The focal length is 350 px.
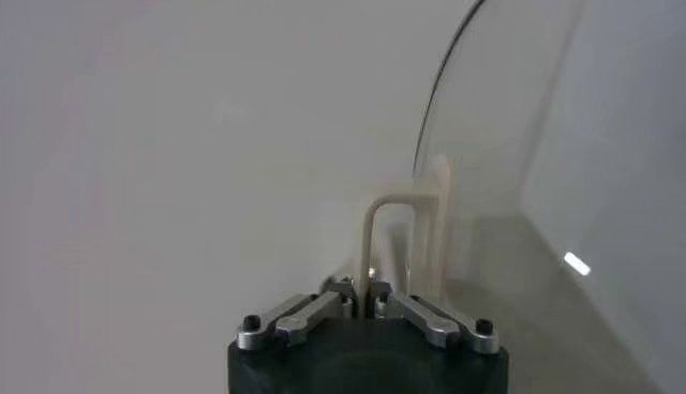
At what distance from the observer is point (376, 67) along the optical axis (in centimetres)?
32.8

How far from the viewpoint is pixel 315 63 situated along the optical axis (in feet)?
1.098
